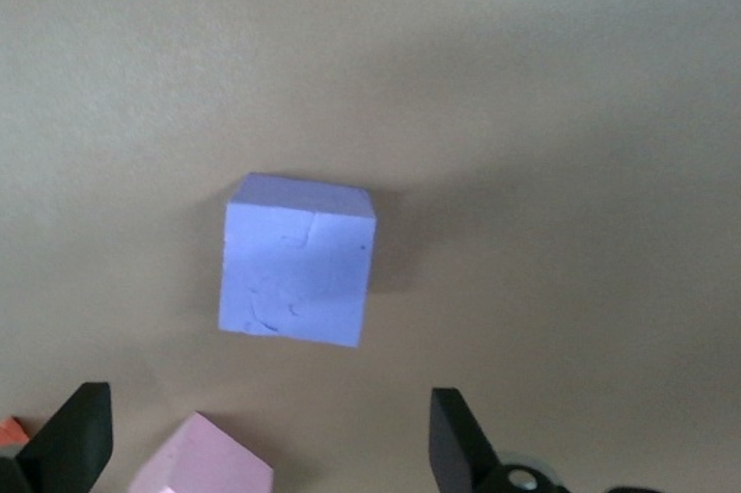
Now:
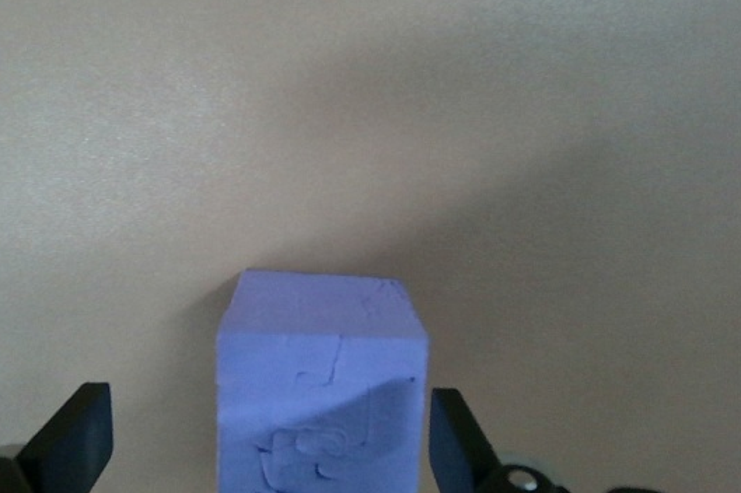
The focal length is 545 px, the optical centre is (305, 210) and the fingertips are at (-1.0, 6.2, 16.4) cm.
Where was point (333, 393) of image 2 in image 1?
[306, 253]
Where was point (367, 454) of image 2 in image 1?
[328, 300]
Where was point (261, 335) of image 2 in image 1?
[257, 207]
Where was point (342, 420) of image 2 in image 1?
[311, 274]
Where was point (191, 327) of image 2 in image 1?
[203, 215]
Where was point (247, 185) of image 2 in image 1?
[255, 107]
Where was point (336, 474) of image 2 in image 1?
[305, 312]
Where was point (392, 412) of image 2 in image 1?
[347, 271]
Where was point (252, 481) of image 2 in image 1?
[245, 313]
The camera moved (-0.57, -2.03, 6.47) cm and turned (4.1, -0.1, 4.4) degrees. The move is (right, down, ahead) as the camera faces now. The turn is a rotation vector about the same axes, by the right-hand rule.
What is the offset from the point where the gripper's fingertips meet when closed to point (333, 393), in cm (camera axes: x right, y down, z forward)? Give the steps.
Match in image 1: (306, 253)
Lens distortion: small
Without the rotation = (306, 253) rotated by (-4.1, 0.1, -4.4) degrees = (312, 292)
Disparity in y = 292 − 393 = -101 px
Pixels from centre = 292 − 210 = 82 px
Depth = (focal length × move down − pixels from centre × move ahead) / disparity = (545 × (-2.03) − 82 × 6.47) / (-101) = (-1106.35 − 530.54) / (-101) = -1636.89 / (-101) = 16.2 cm
Right of the camera = (x − centre x) × depth / focal length = (333 − 305) × 16.2 / 545 = 0.8 cm
Down from the camera = (y − centre y) × depth / focal length = (393 − 210) × 16.2 / 545 = 5.4 cm
From the fingertips = (right, down, depth) − fingertips = (0.8, 5.4, 16.2) − (-1.0, 6.2, 16.4) = (1.8, -0.8, -0.2) cm
Between the fingers? yes
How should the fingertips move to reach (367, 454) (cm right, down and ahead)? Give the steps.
Match in image 1: (328, 300)
Lens distortion: small
Without the rotation = (328, 300) rotated by (-4.1, 0.1, -4.4) degrees = (338, 338)
Disparity in y = 338 − 454 = -116 px
Pixels from centre = 338 − 210 = 128 px
Depth = (focal length × move down − pixels from centre × move ahead) / disparity = (545 × (-2.03) − 128 × 6.47) / (-116) = (-1106.35 − 828.16) / (-116) = -1934.51 / (-116) = 16.7 cm
Right of the camera = (x − centre x) × depth / focal length = (367 − 305) × 16.7 / 545 = 1.9 cm
Down from the camera = (y − centre y) × depth / focal length = (454 − 210) × 16.7 / 545 = 7.5 cm
From the fingertips = (right, down, depth) − fingertips = (1.9, 7.5, 16.7) − (-1.0, 6.2, 16.4) = (2.9, 1.3, 0.3) cm
Between the fingers? maybe
